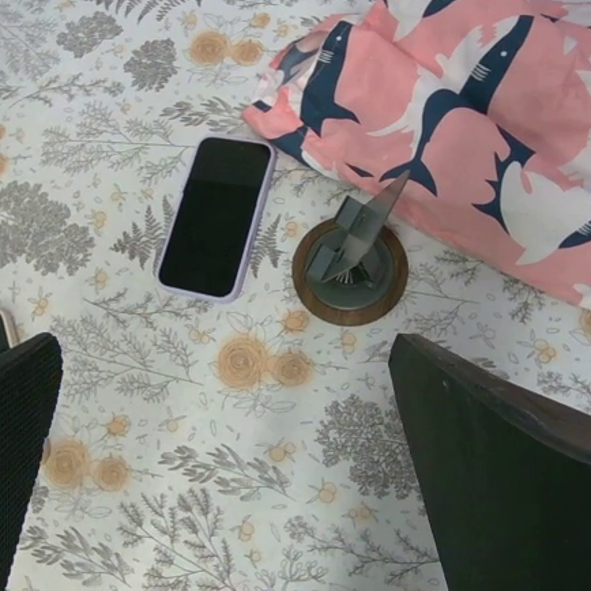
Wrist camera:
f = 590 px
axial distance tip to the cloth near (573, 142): 10 inches
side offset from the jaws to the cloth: right 10 inches
